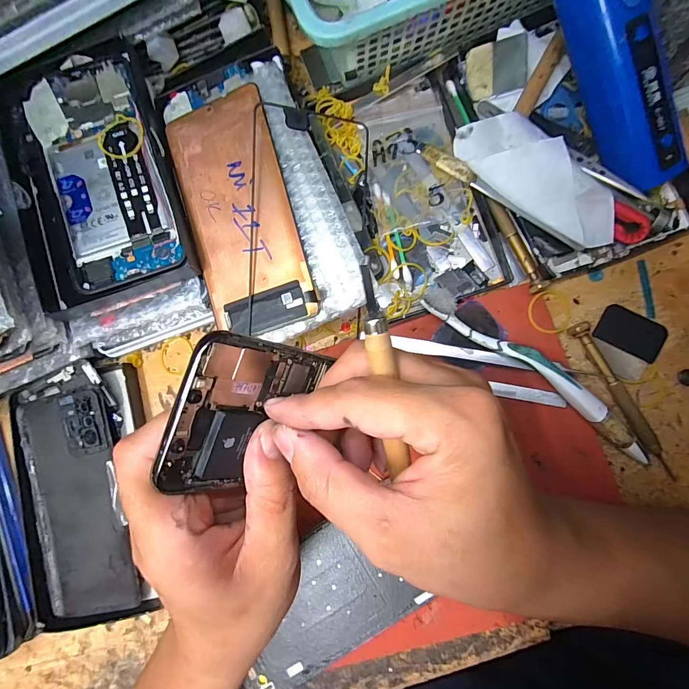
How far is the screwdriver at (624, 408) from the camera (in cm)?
23.9
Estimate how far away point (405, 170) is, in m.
0.261
